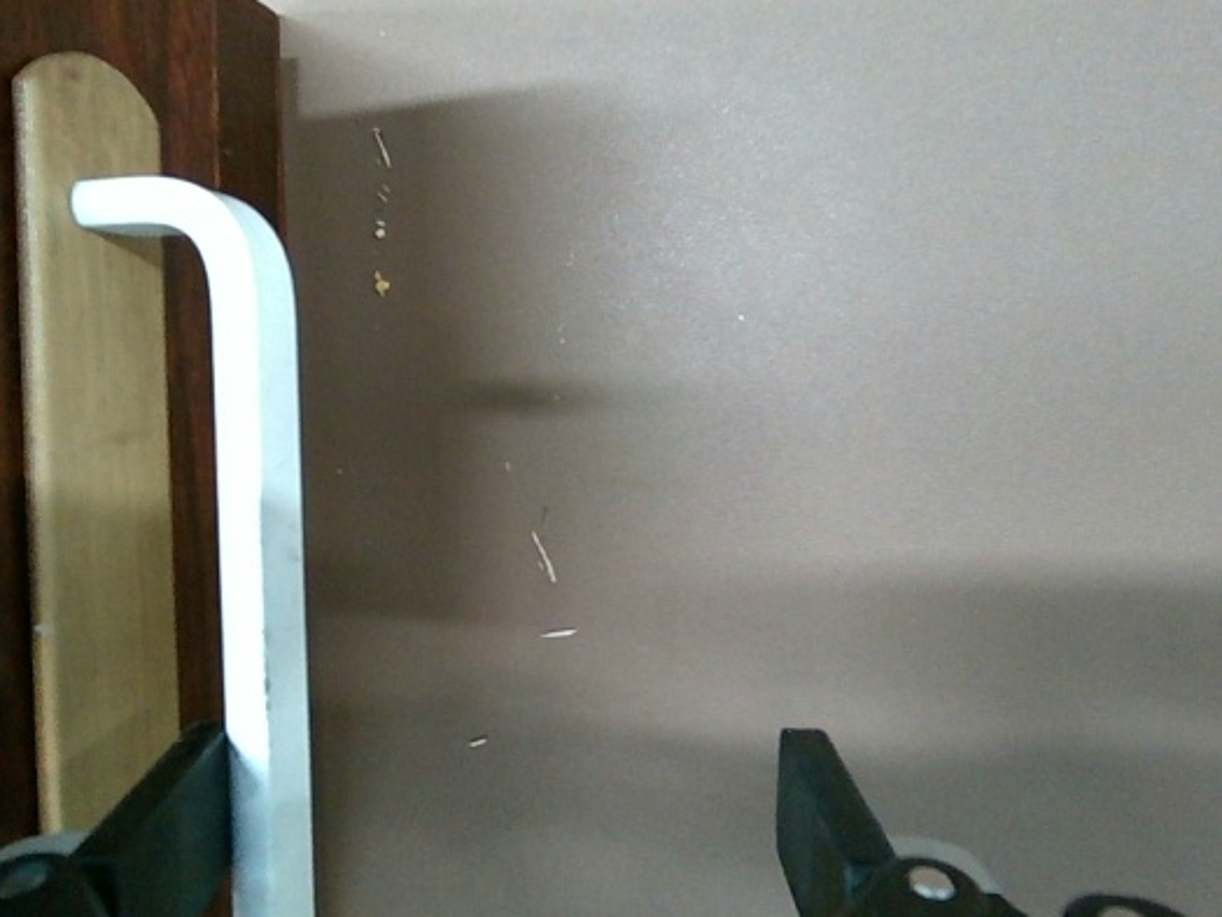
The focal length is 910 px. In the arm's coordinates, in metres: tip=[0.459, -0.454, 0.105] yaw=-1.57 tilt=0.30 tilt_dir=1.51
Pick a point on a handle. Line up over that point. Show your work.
Handle: pixel (260, 537)
Where the gripper would land: (648, 585)
Error right in the image ≈ -0.026 m
Error up in the image ≈ 0.046 m
Image right, in the arm's axes = (cos(yaw), sin(yaw)) = (cos(-1.57), sin(-1.57)) = (0.001, -1.000)
Image up, in the arm's axes = (-sin(yaw), cos(yaw)) = (1.000, 0.001)
Move = error right · image right + error up · image up = -0.026 · (0.001, -1.000) + 0.046 · (1.000, 0.001) = (0.046, 0.026) m
New position = tip + move = (0.459, -0.454) + (0.046, 0.026) = (0.505, -0.428) m
Length of the move = √(0.046² + 0.026²) = 0.053 m
Lined up before moving (within 0.02 m)? 0.053 ≥ 0.02, so no
